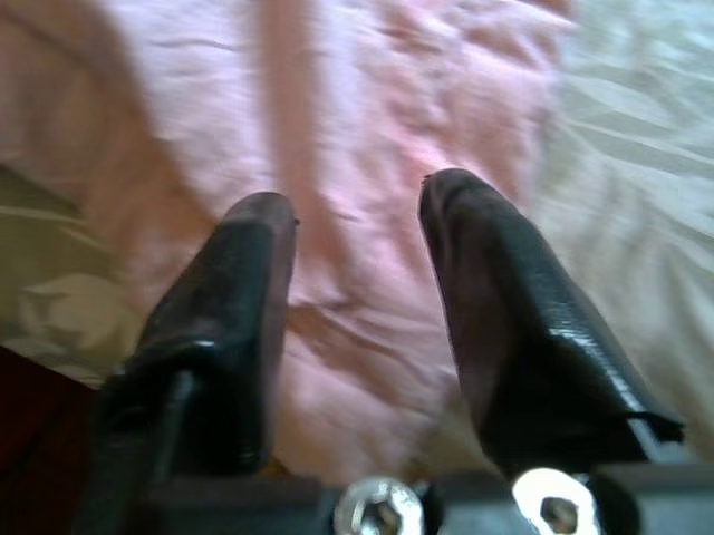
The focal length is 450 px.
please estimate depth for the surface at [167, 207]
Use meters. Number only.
0.144
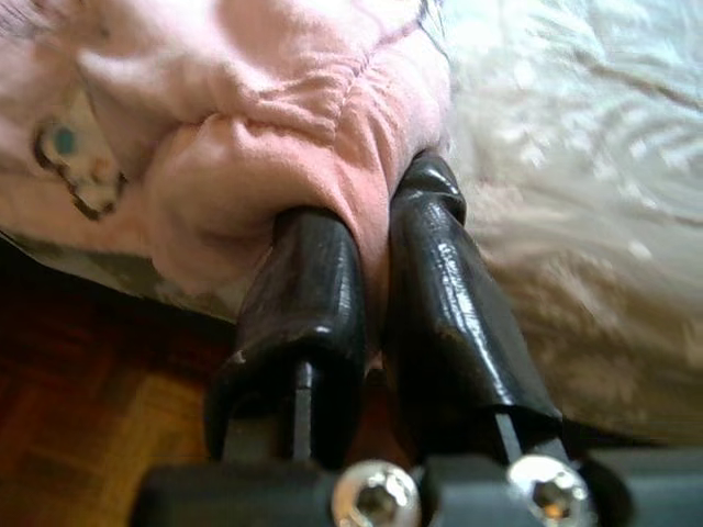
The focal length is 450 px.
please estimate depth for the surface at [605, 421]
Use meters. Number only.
0.541
